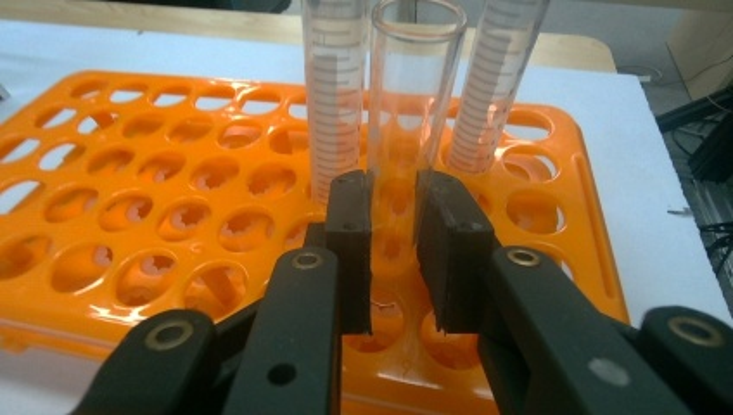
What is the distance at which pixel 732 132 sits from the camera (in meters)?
1.001

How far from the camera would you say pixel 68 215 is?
0.425ft

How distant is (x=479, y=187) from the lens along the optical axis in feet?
0.420

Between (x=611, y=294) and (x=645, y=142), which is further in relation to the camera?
(x=645, y=142)

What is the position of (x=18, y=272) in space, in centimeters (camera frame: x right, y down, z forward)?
(-10.9, 2.0, 11.7)

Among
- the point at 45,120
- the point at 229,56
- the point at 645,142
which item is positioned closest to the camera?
the point at 45,120

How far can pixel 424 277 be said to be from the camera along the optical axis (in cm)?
9.0

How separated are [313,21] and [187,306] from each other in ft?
0.272

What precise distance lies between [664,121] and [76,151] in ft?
4.521

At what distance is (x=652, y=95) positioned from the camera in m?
1.376

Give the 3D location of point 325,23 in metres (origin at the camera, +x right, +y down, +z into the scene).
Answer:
(-0.009, -0.042, 0.086)

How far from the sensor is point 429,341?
88 mm

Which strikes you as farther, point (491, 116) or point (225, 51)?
point (225, 51)

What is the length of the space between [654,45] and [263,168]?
6.821 ft

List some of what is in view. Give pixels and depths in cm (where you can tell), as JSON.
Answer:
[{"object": "clear uncapped tube", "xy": [414, 104]}, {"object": "orange rack", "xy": [130, 215], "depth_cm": 13.0}]

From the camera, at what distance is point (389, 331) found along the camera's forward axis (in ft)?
0.289

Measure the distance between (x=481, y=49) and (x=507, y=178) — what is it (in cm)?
4.6

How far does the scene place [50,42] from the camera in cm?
32.7
